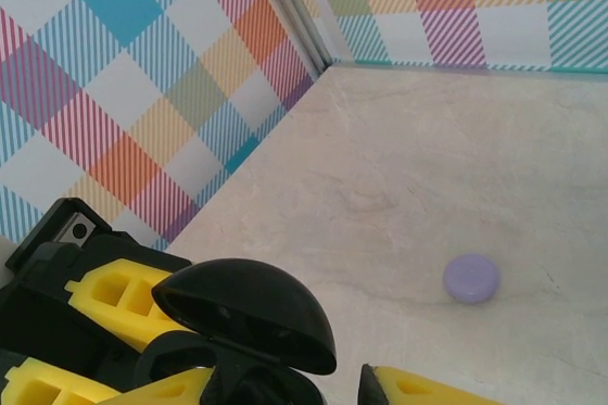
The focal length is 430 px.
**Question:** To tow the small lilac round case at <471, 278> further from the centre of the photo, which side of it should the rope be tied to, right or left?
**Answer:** Right.

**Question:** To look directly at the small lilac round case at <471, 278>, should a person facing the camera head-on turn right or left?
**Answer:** Left.

